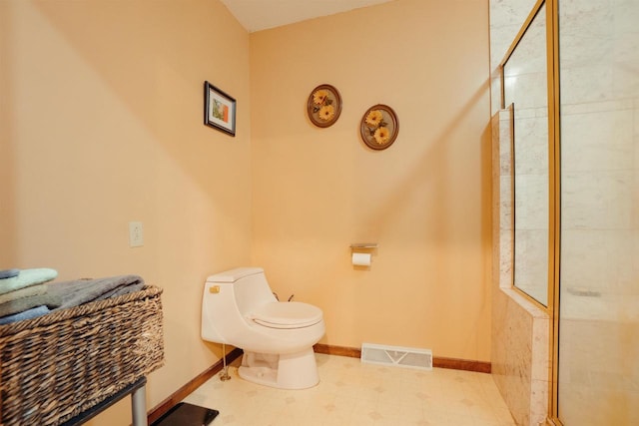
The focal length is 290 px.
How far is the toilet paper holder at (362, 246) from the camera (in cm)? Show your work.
Edge pixels: (350, 246), (377, 246)
Physical size ≈ 19.6 cm
Apparent size = 377 − 350 = 27 px
Distance from the camera = focal length × physical size ÷ apparent size = 290 × 19.6 ÷ 27 = 210.5 cm
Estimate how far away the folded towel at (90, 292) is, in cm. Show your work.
Edge pixels: (47, 303), (144, 285)
Physical size ≈ 27.0 cm
Apparent size = √((144 − 47)² + (303 − 285)²) = 99 px
Distance from the camera = focal length × physical size ÷ apparent size = 290 × 27.0 ÷ 99 = 79.1 cm
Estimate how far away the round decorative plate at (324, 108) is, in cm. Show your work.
Edge pixels: (324, 83), (324, 128)
Physical size ≈ 33.1 cm
Apparent size = 128 − 83 = 45 px
Distance from the camera = focal length × physical size ÷ apparent size = 290 × 33.1 ÷ 45 = 213.3 cm
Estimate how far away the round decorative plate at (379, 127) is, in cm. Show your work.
Edge pixels: (379, 103), (379, 150)
Physical size ≈ 33.1 cm
Apparent size = 150 − 103 = 47 px
Distance from the camera = focal length × physical size ÷ apparent size = 290 × 33.1 ÷ 47 = 204.2 cm
